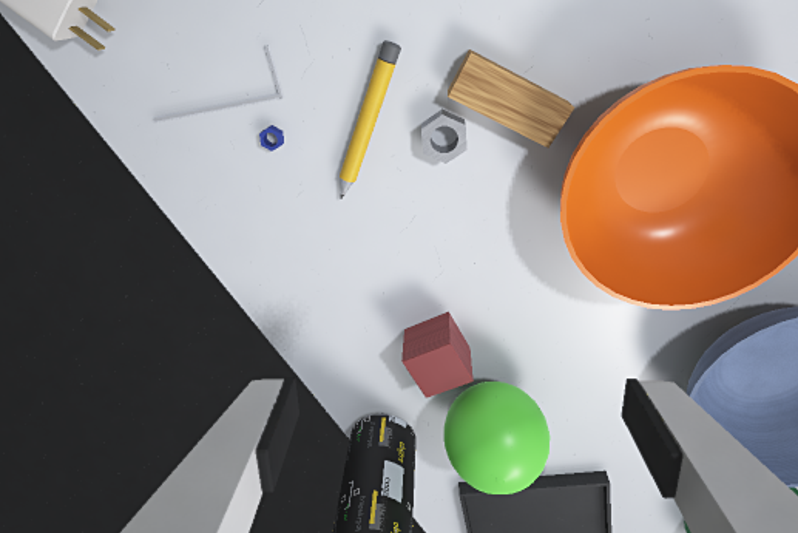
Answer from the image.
does the nut near (267, 142) fall within 50 cm of gripper tips
[A] No
[B] Yes
Answer: B
does the nut near (446, 150) fall within 9 cm of gripper tips
[A] Yes
[B] No
Answer: B
does the hex key fall within 12 cm of gripper tips
[A] No
[B] Yes
Answer: A
does the cube near (437, 356) fall within 10 cm of gripper tips
[A] Yes
[B] No
Answer: B
does the block near (510, 99) fall within 9 cm of gripper tips
[A] No
[B] Yes
Answer: A
